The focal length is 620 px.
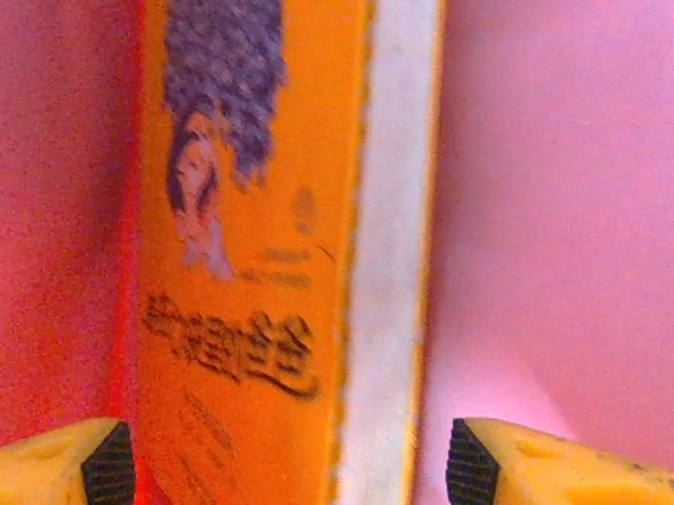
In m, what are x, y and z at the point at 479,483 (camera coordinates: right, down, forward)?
(0.018, 0.030, 0.083)

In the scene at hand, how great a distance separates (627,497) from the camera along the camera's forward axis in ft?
0.244

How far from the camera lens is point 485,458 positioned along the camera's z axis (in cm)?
8.0

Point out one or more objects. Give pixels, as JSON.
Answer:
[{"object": "orange book", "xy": [240, 145]}]

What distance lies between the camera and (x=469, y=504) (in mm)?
87

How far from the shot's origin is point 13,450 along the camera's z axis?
7.7 centimetres

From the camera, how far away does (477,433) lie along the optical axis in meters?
0.085

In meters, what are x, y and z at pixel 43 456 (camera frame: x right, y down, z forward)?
(-0.037, 0.026, 0.077)

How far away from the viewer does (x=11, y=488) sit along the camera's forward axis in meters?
0.069

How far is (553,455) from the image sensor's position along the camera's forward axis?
80mm

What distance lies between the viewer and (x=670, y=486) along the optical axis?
0.239 ft
